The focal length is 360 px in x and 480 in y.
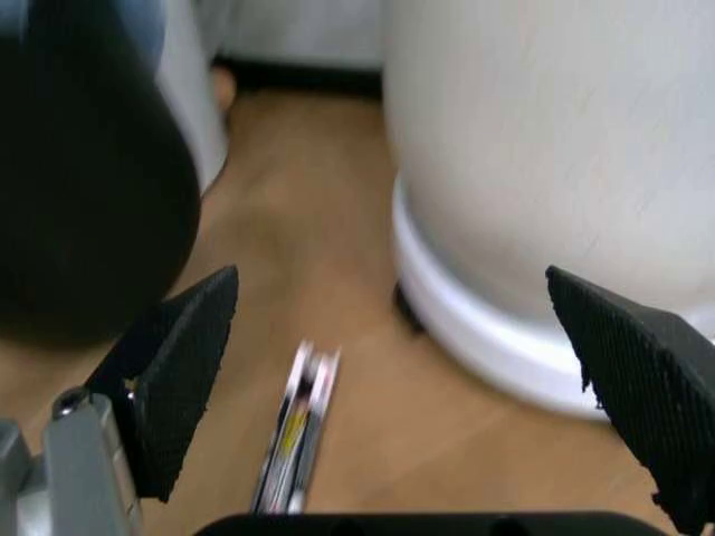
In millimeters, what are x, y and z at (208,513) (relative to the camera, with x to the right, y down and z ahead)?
(-159, 195, 383)

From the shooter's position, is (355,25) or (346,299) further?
(355,25)

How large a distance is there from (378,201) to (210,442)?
40.5cm

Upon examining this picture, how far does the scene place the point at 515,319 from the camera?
0.349 m

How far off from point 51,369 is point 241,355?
282 mm

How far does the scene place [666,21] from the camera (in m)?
0.182

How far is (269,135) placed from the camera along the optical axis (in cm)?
84.6

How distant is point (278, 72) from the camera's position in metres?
0.945

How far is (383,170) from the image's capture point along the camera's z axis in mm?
718

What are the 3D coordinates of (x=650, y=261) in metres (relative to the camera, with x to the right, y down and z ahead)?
(0.212, -0.005, 0.257)

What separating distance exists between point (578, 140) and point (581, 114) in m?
0.013

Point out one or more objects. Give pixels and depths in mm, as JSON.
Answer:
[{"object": "wrapper", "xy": [297, 429], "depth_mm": 398}]

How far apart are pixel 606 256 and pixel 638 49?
0.369 feet

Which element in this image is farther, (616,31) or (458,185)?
(458,185)

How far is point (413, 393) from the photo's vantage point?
1.440 feet

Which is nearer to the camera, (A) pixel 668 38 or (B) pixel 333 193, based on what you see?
(A) pixel 668 38

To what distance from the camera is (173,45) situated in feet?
1.920

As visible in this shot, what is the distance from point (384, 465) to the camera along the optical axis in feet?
1.291
